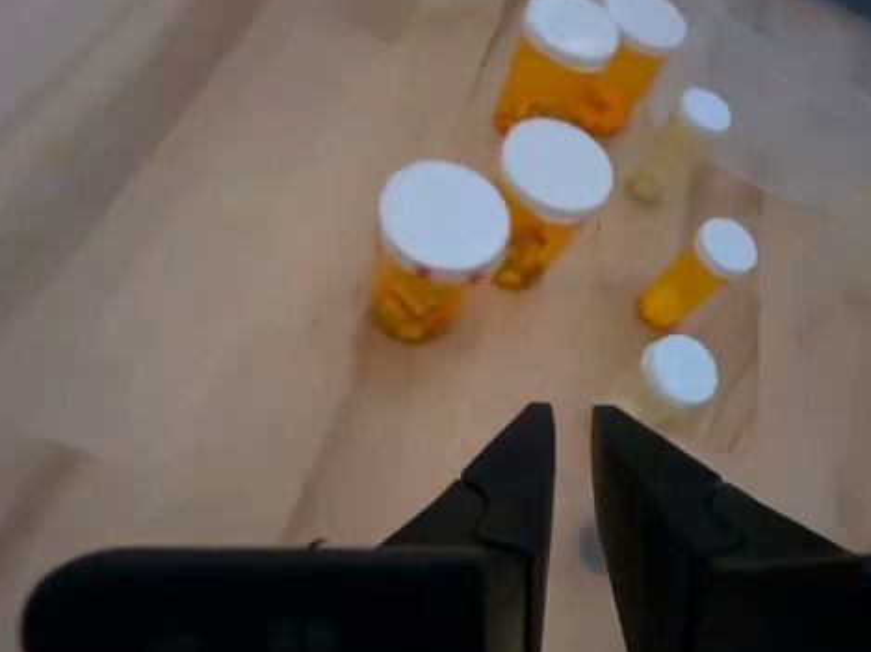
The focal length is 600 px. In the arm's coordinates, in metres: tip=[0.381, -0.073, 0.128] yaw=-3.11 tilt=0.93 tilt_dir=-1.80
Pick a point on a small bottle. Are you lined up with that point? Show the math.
Small bottle: at (442, 208)
Going straight down, the gripper lands at: (433, 563)
Gap right in the image ≈ -0.020 m
Gap up in the image ≈ 0.102 m
Image right, in the arm's axes = (cos(yaw), sin(yaw)) = (cos(-3.11), sin(-3.11)) = (-1.000, -0.032)
Image up, in the arm's axes = (-sin(yaw), cos(yaw)) = (0.032, -1.000)
Move = gap right × image right + gap up × image up = -0.020 × (-1.000, -0.032) + 0.102 × (0.032, -1.000) = (0.023, -0.101) m
Goal = tip + move = (0.381, -0.073) + (0.023, -0.101) = (0.404, -0.174) m
Length of the move = √(0.023² + (-0.101)²) = 0.104 m
Lined up (within 0.02 m)? 0.104 ≥ 0.02, so no
